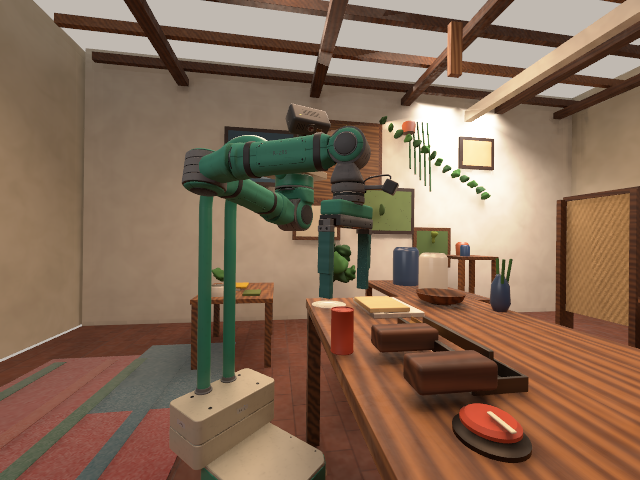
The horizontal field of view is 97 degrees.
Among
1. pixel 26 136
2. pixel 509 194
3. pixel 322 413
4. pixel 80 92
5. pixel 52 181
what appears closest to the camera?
pixel 322 413

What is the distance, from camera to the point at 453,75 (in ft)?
8.968

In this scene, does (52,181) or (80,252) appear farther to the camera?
(80,252)

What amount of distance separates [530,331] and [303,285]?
10.501ft

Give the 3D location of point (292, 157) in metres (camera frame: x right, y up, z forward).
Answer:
(-0.056, 0.167, 0.572)

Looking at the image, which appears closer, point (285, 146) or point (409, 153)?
point (285, 146)

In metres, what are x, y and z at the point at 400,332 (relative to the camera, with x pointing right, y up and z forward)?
(0.226, -0.259, 0.794)

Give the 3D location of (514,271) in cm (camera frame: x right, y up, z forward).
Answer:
(317.9, -51.5, 462.5)

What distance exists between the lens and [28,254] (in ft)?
9.572

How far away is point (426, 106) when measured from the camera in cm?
439.0

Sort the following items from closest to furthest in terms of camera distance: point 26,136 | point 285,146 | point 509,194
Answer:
point 285,146, point 26,136, point 509,194

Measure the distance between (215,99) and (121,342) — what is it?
3254mm

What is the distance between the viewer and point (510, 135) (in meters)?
4.614

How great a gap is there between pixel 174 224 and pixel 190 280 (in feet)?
2.592

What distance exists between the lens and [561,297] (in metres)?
3.102

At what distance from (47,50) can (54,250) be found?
2220mm

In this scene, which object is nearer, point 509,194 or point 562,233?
point 562,233

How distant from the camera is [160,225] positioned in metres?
3.805

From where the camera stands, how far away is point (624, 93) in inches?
160.29

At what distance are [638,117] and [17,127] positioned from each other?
294.51 inches

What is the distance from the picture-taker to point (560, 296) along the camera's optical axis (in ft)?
10.170

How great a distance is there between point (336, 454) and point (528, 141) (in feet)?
17.616

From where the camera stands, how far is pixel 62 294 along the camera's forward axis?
3.389m
